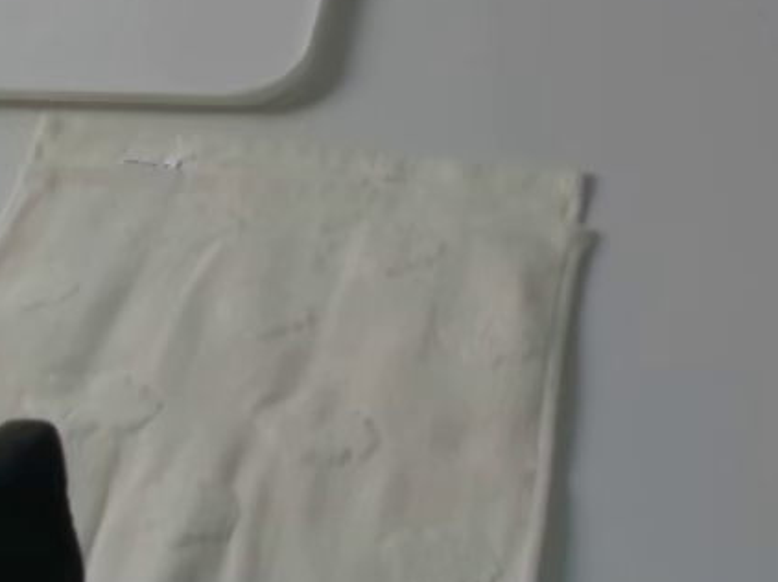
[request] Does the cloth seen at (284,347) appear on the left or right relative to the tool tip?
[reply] Left
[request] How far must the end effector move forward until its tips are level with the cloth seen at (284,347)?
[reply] About 26.9 centimetres
